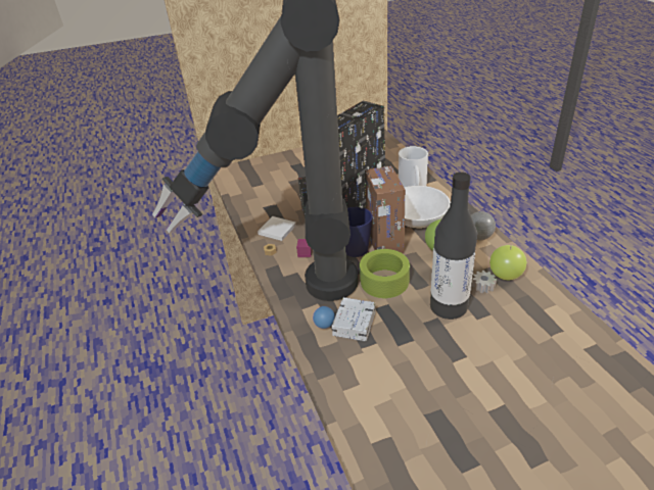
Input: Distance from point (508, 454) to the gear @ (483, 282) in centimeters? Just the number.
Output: 37.3
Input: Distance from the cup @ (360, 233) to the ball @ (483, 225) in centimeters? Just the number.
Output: 28.2
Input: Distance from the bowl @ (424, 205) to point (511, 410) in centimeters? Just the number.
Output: 60.4
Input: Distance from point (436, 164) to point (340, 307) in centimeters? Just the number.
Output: 192.8
